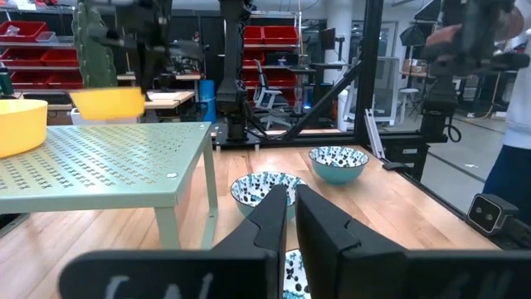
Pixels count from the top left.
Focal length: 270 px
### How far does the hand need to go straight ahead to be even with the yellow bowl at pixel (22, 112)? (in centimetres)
17.4 cm

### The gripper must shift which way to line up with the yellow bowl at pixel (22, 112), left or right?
Left

